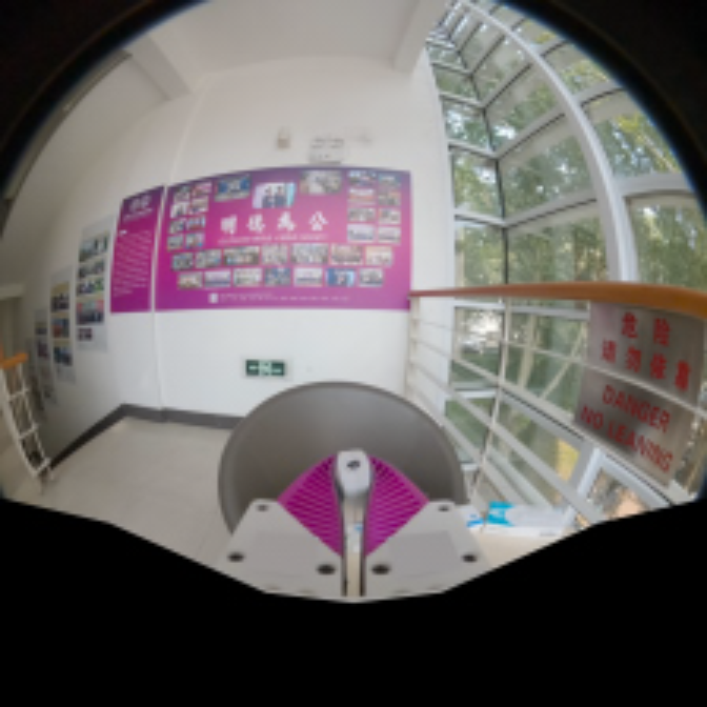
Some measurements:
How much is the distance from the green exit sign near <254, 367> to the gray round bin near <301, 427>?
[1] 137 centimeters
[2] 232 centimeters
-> [1] 137 centimeters
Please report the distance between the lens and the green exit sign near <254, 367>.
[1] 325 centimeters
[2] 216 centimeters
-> [2] 216 centimeters
